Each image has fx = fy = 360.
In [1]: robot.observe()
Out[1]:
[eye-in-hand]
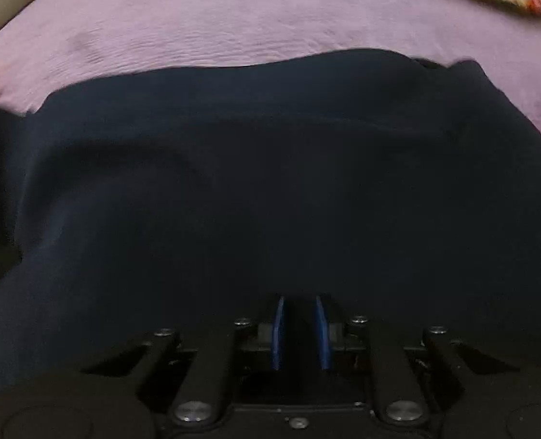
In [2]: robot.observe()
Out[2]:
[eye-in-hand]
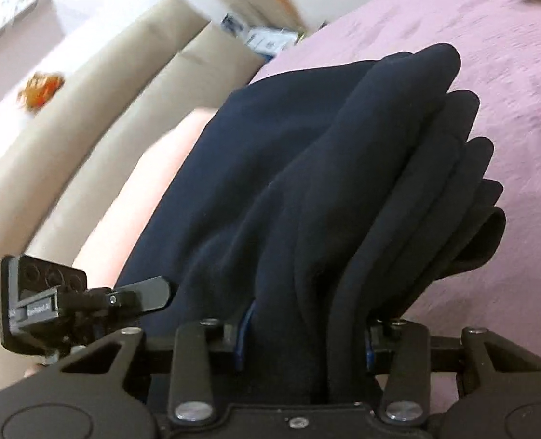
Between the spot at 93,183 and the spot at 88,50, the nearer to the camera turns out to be the spot at 93,183.
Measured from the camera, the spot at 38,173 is 42.7 in away.
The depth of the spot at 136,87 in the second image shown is 52.3 in.
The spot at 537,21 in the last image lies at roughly 15.2 in from the camera.
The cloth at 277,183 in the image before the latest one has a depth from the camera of 6.3 in.
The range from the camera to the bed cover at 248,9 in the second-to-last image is 15.8 in.
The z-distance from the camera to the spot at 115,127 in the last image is 49.5 in.
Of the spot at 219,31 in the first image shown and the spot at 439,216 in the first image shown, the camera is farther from the spot at 219,31 in the first image shown.
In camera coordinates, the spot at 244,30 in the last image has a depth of 75.5 in.
